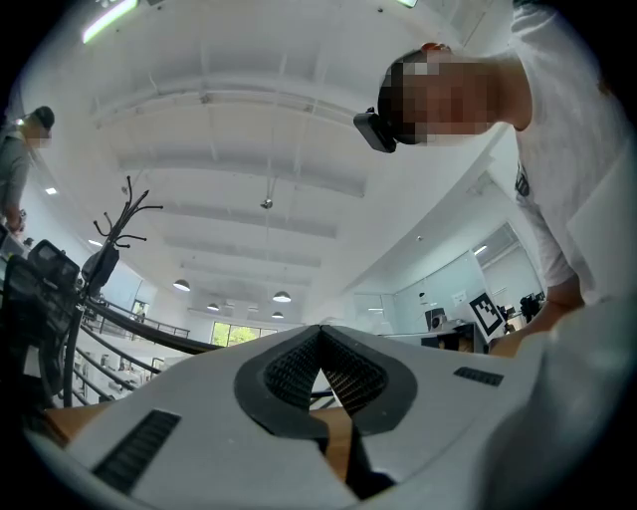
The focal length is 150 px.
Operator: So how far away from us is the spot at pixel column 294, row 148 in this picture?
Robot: Somewhere near 236.0 cm.
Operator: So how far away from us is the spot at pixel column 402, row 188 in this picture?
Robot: Somewhere near 223.7 cm.
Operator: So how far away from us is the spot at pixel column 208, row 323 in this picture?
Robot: Somewhere near 672.4 cm.
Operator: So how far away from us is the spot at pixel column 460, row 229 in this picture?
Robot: Somewhere near 239.0 cm.
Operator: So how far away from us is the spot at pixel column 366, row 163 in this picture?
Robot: Somewhere near 260.8 cm.
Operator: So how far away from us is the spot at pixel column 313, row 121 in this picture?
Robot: Somewhere near 195.2 cm.
